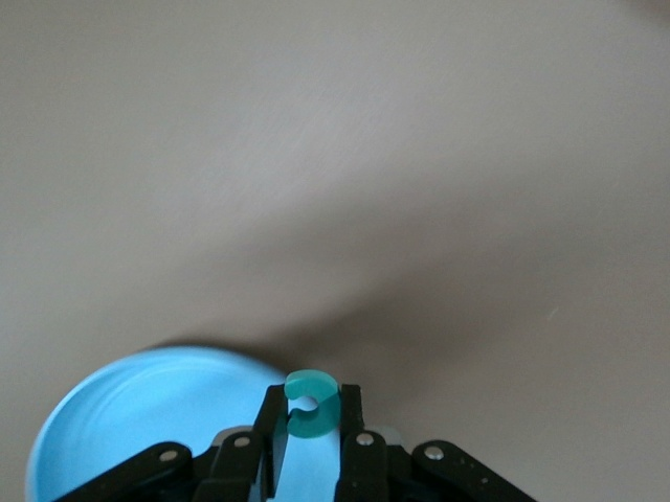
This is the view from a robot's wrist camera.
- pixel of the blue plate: column 136, row 418
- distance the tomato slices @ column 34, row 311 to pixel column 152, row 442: not in this picture
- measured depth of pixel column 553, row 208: 0.25 m
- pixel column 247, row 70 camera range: 0.23 m
